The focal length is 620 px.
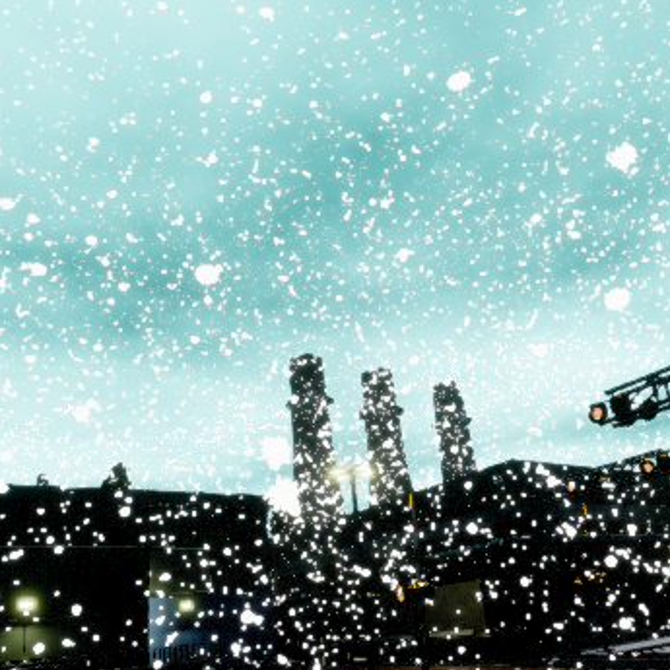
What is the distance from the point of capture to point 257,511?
3704cm

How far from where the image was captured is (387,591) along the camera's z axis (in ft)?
141

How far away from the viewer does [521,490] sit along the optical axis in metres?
35.4

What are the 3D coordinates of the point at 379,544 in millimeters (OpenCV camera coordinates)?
(3371, 16156, 44741)

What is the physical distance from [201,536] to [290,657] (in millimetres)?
19039

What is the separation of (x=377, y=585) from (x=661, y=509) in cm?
2145

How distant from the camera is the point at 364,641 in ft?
120

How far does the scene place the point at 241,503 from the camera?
36180 mm

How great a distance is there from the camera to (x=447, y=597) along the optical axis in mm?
32063

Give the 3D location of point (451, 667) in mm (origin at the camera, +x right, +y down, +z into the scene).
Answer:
(5674, 16347, 28075)

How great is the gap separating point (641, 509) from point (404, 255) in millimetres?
41949

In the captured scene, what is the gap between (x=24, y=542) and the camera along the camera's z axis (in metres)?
29.6

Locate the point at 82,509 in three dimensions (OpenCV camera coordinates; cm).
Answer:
(-1320, 946, 3159)

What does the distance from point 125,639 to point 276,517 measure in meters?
40.2

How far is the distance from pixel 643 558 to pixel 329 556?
77.3 feet

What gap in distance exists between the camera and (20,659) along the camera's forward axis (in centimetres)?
2096

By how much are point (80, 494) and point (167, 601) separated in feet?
24.6

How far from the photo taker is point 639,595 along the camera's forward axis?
38.0 metres
